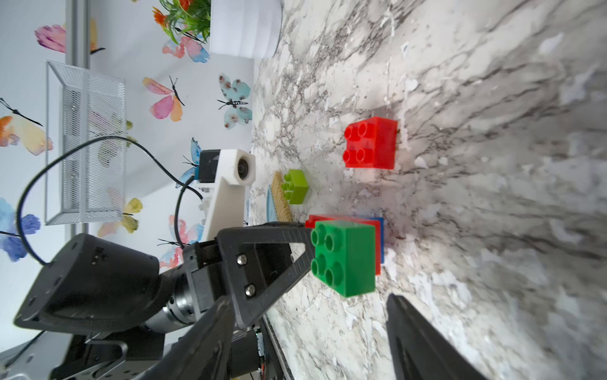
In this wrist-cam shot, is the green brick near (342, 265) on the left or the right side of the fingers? right
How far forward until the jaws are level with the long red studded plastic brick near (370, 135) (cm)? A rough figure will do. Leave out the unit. 8
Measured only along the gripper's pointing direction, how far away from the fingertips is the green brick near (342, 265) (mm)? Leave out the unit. 16
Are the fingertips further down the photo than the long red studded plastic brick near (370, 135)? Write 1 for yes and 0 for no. 1
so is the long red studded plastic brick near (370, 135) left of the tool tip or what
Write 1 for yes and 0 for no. 0
